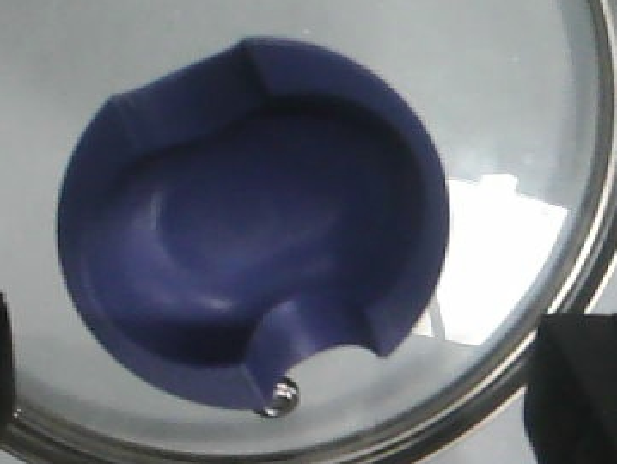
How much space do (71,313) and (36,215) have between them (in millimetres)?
25

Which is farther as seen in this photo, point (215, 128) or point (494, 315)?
point (494, 315)

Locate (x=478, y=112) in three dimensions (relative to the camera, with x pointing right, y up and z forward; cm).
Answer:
(3.9, 2.7, 19.2)

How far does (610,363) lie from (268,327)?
60 mm

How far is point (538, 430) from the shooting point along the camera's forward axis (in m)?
0.103

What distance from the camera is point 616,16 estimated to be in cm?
17.8

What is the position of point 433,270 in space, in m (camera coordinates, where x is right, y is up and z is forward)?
(0.020, -0.006, 0.138)

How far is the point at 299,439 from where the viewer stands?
0.696 ft

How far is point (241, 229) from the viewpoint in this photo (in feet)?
0.451

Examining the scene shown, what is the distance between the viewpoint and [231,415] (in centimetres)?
21.0

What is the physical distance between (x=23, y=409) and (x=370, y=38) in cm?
11.6

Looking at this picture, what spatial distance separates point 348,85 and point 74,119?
3.18 inches

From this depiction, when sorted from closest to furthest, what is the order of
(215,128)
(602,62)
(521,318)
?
(215,128)
(602,62)
(521,318)

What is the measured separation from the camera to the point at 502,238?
20.3 centimetres

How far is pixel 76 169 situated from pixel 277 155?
31 millimetres

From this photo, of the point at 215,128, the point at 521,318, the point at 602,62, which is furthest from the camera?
the point at 521,318

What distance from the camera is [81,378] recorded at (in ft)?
0.664

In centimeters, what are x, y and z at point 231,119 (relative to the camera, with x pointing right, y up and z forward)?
(-1.2, 1.7, 12.7)

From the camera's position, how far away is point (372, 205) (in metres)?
0.137

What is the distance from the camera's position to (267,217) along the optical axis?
13.7 cm

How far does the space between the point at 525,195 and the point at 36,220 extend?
4.43 inches

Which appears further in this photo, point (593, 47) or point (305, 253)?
point (593, 47)

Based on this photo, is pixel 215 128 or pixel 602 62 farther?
pixel 602 62
